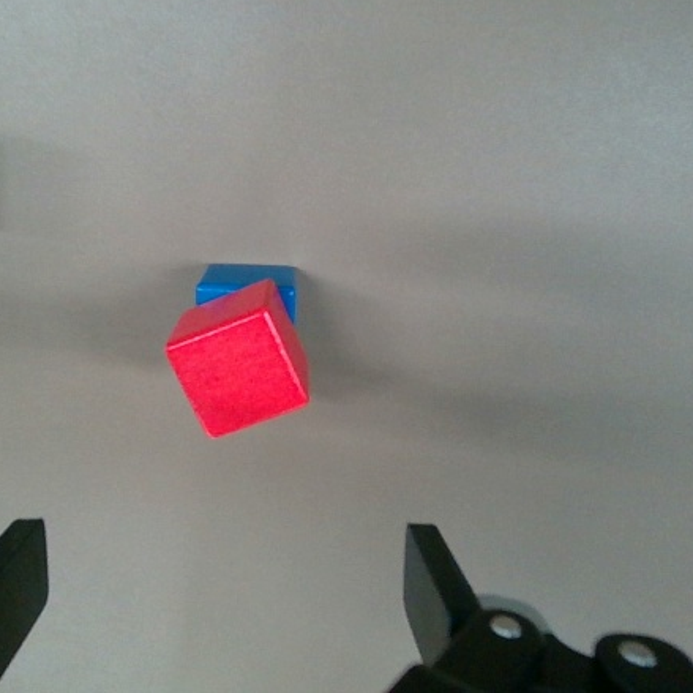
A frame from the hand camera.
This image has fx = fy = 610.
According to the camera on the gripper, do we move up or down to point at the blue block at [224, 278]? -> Up.
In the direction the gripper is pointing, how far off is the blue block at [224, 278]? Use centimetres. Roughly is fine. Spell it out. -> Sixteen centimetres.
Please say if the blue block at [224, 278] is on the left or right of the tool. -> Left.
